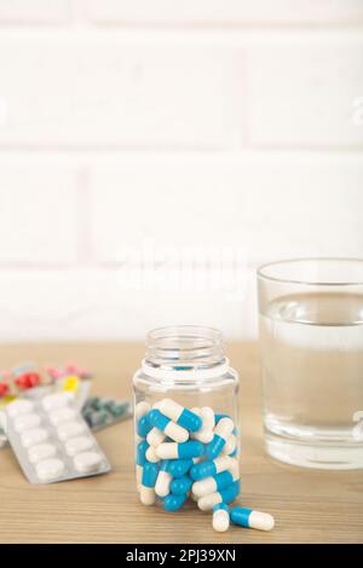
[request] How long is the pile of capsules?
[reply] About 0.078 metres
[request] How broad is the pile of capsules?
[reply] About 0.053 metres
[request] size check: the jar of pills located at (x=186, y=421) or the glass jar neck, which wins?
[reply] The jar of pills
[request] Estimate the camera's range to the jar of pills located at (x=186, y=421).
[reply] About 0.587 metres
[request] how wide would u say the jar of pills located at (x=186, y=421) is
[reply] About 0.045 metres
